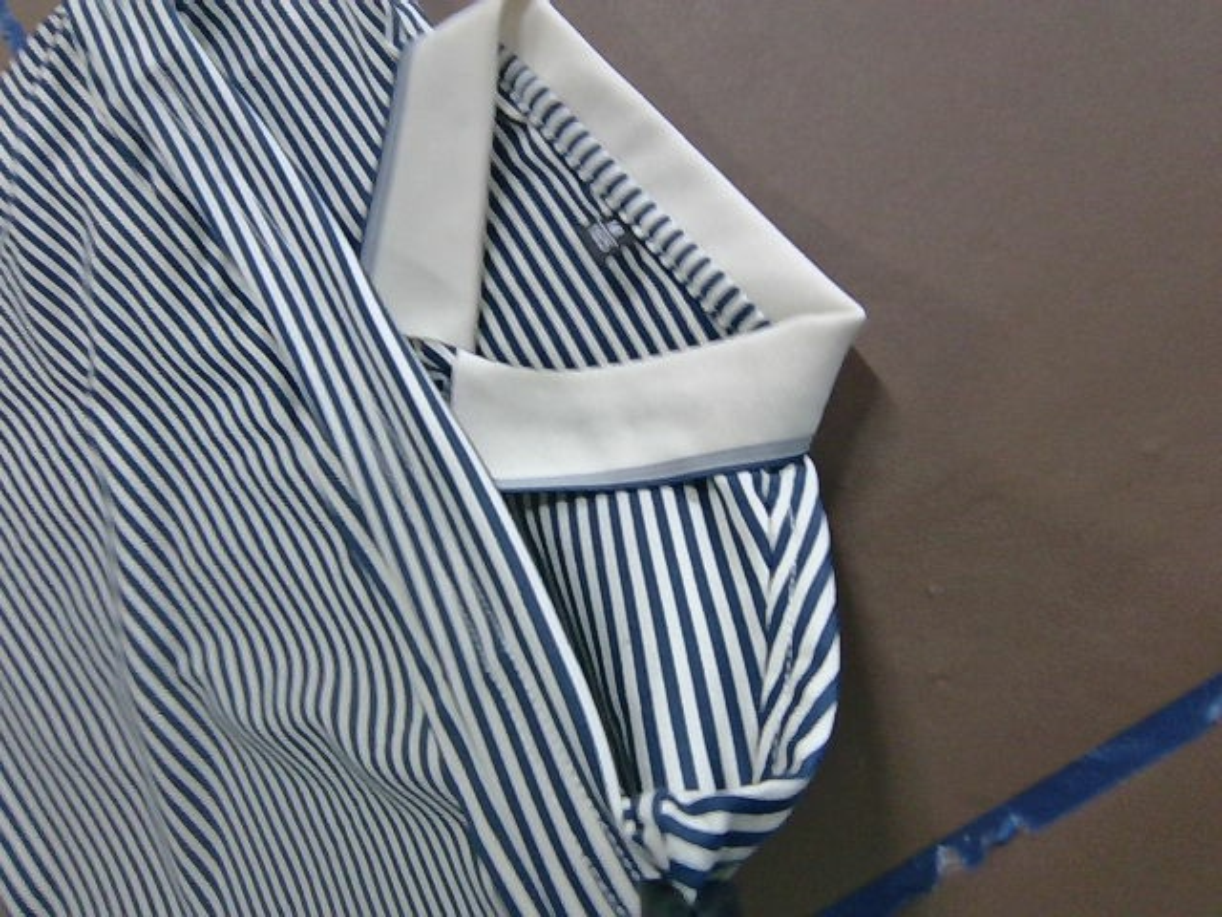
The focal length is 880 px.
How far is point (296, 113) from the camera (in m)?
0.28
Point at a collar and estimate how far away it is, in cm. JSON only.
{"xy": [739, 400], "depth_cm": 21.6}
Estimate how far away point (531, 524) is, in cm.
23.5
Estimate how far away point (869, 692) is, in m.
0.23
